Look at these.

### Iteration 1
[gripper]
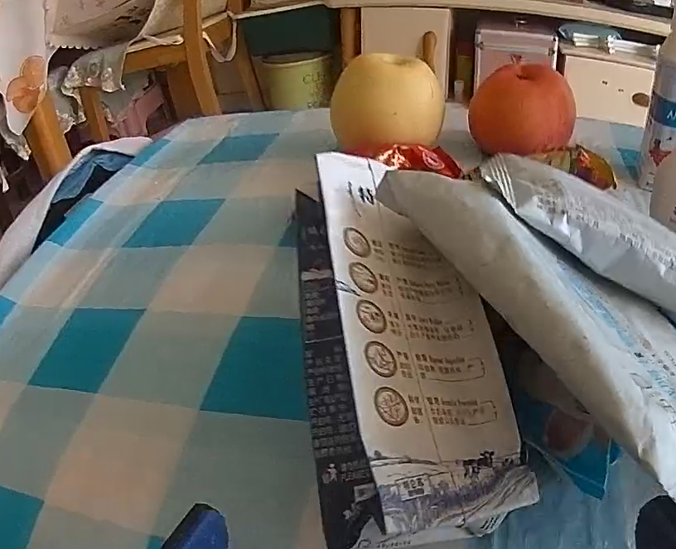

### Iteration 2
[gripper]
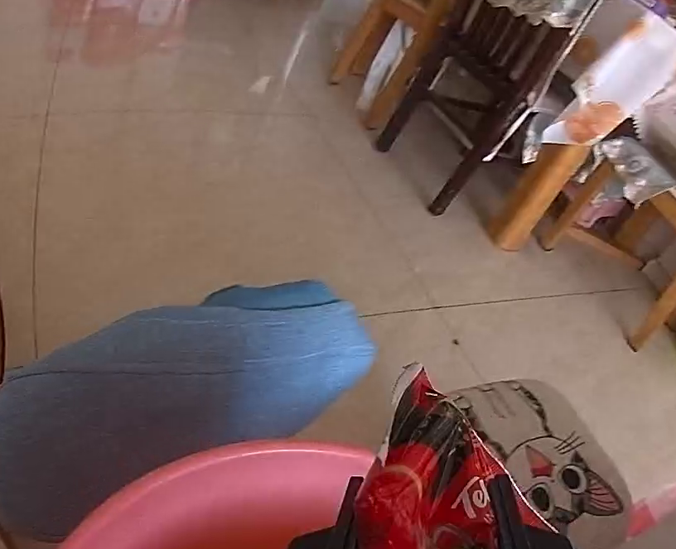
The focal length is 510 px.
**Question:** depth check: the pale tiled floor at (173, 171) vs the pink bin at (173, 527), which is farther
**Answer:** The pale tiled floor.

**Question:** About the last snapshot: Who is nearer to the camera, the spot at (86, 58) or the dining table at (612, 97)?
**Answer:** The dining table at (612, 97).

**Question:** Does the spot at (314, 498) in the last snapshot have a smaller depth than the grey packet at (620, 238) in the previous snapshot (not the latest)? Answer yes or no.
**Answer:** No.

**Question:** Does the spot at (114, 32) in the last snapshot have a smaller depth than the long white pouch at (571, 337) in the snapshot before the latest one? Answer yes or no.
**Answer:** No.

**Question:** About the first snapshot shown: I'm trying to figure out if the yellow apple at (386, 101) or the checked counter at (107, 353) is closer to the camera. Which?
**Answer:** The checked counter.

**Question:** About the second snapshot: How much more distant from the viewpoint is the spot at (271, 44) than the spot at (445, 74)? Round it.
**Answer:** About 57 cm.

